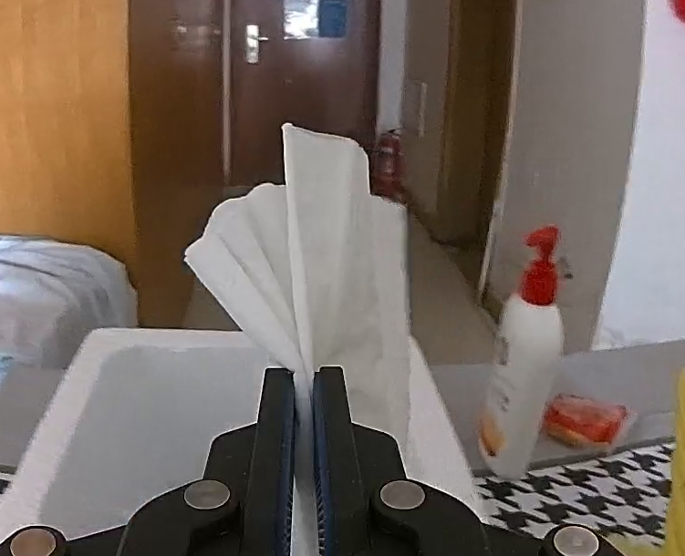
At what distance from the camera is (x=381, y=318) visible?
0.141 m

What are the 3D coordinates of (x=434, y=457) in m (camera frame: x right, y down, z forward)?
(0.038, 0.074, 0.221)

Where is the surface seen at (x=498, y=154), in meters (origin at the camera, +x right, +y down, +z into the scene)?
(0.678, -0.523, 2.317)

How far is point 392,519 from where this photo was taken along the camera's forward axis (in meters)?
0.076

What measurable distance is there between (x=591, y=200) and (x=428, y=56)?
6.221 feet

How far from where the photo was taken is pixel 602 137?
1.442 meters

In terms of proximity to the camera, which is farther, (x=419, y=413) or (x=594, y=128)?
(x=594, y=128)

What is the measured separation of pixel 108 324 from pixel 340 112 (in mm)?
2864

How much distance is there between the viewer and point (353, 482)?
0.279 ft

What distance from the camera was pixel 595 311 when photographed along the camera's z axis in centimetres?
151.8

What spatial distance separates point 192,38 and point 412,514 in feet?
7.621

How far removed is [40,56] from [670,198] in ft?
5.589

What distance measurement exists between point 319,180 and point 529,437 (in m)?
0.339

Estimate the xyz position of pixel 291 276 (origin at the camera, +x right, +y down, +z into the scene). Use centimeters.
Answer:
(-1.2, 0.0, 12.9)

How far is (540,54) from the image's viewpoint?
176.8 centimetres

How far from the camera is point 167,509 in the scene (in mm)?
77

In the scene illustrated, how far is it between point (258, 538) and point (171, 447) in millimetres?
255

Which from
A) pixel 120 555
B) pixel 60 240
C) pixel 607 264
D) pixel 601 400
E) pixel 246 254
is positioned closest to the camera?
pixel 120 555

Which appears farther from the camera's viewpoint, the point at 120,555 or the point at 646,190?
the point at 646,190

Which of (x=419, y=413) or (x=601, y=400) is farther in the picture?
(x=601, y=400)

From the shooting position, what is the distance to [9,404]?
458mm

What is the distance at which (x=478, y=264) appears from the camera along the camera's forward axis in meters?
2.637

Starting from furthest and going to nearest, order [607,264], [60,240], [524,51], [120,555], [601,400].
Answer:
[524,51] > [607,264] > [60,240] > [601,400] > [120,555]
